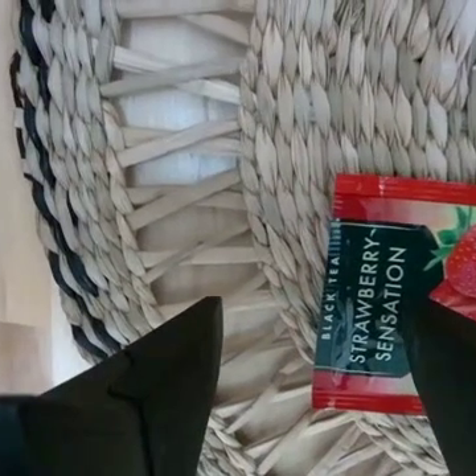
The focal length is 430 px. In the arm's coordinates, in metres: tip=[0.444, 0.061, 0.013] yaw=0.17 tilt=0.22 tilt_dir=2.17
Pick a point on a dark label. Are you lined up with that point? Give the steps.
Dark label: at (377, 284)
Going straight down, the gripper lands at: (315, 309)
Gap right in the picture ≈ 0.016 m
Gap up in the picture ≈ 0.007 m
Picture right, in the arm's axes = (cos(yaw), sin(yaw)) = (cos(0.17), sin(0.17)) = (0.986, 0.169)
Picture up, in the arm's axes = (-sin(yaw), cos(yaw)) = (-0.169, 0.986)
Move = gap right · picture right + gap up · picture up = 0.016 · (0.986, 0.169) + 0.007 · (-0.169, 0.986) = (0.015, 0.010) m
New position = tip + move = (0.444, 0.061) + (0.015, 0.010) = (0.459, 0.071) m
Distance to move = √(0.015² + 0.010²) = 0.018 m
Lined up (within 0.02 m)? 0.018 < 0.02, so yes
